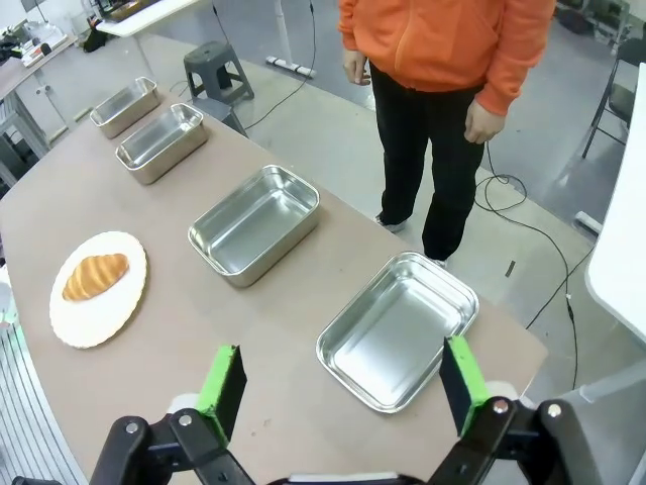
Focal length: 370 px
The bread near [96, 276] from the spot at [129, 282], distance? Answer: Roughly 61 millimetres
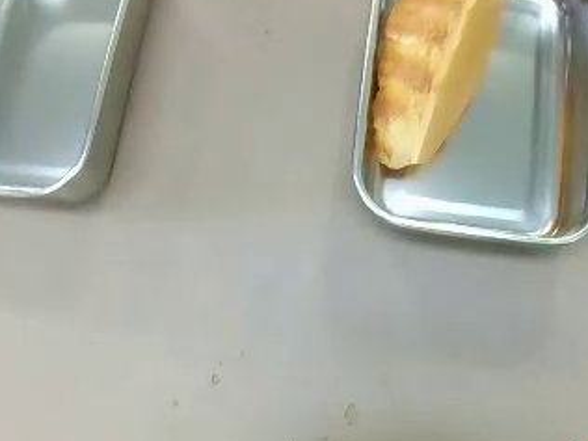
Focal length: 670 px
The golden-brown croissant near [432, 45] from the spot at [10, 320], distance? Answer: Roughly 287 millimetres
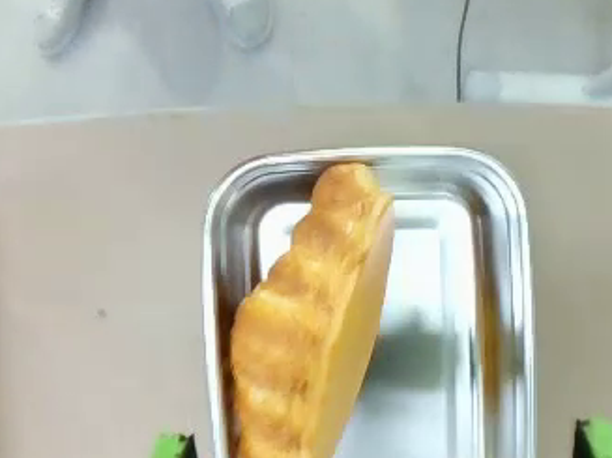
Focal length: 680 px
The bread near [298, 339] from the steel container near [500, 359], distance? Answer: Roughly 95 millimetres
